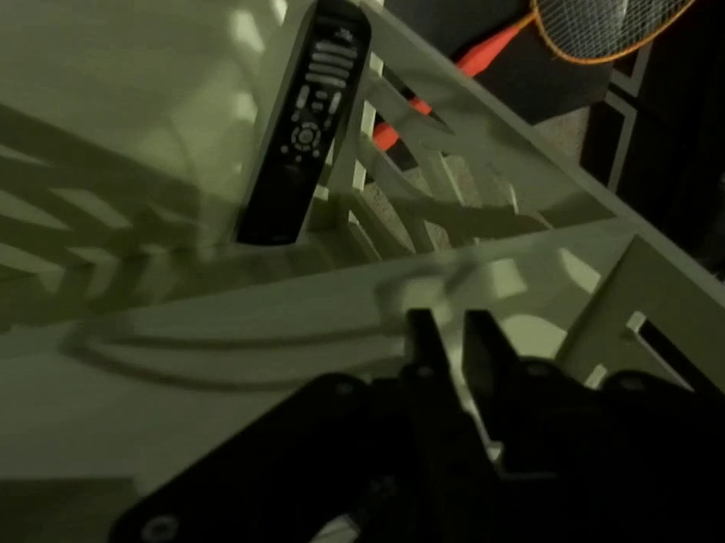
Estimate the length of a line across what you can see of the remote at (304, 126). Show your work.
Real span ~ 5.6 cm
Edge pixels: (275, 116), (335, 137)
Apparent span = sqrt((335 - 275)**2 + (137 - 116)**2) = 64 px
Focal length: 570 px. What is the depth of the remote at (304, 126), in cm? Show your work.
Depth = focal length * real span / apparent span = 570 * 5.6 / 64 = 49.9 cm
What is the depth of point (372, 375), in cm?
24.7
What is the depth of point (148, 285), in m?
0.522
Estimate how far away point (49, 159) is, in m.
0.444
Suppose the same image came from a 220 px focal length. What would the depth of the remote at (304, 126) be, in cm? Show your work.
Depth = focal length * real span / apparent span = 220 * 5.6 / 64 = 19.2 cm
